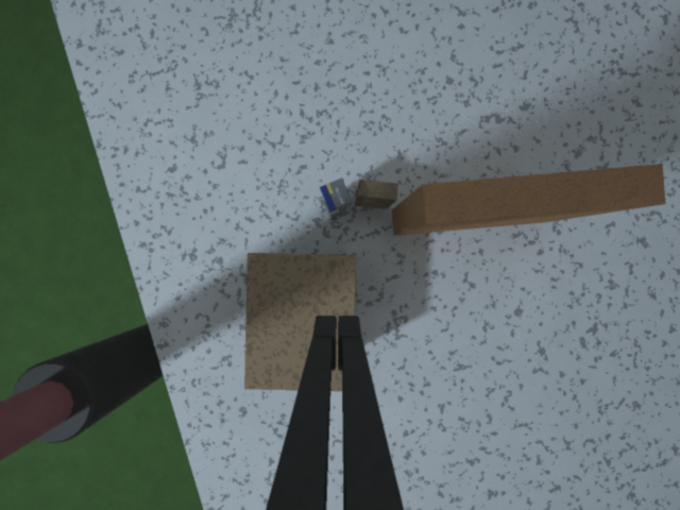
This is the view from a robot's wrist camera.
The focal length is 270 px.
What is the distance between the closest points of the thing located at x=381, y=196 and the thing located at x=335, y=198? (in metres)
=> roughly 0.009 m
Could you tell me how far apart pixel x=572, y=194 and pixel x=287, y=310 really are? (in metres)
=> roughly 0.230 m
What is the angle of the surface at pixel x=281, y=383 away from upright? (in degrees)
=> roughly 90°
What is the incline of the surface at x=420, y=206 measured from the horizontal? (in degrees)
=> roughly 89°
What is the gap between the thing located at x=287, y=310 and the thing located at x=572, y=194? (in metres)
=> roughly 0.053 m
